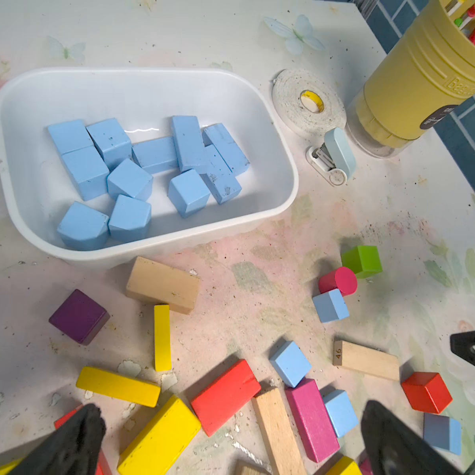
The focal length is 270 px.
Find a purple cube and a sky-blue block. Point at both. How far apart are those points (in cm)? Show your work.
Purple cube: at (79, 319), depth ≈ 20.3 cm
Sky-blue block: at (111, 139), depth ≈ 25.4 cm
Gap across the image ≈ 14.9 cm
Depth gap = 25.4 - 20.3 = 5.1 cm
Straight-line distance = √(gap across the image² + depth gap²) = √(14.9² + 5.1²) = 15.7 cm
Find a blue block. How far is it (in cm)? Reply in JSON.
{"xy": [82, 228], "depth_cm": 22.3}
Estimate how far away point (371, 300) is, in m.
0.332
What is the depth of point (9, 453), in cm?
18.8
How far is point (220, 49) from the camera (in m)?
0.392
